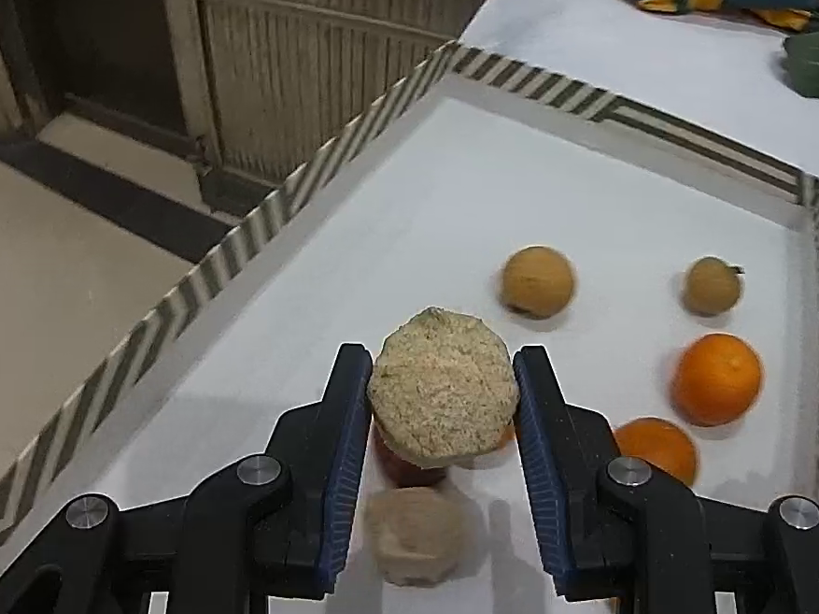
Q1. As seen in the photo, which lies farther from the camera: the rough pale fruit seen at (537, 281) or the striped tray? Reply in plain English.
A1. That would be the striped tray.

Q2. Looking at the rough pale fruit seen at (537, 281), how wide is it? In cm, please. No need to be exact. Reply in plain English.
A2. That'd be about 3 centimeters.

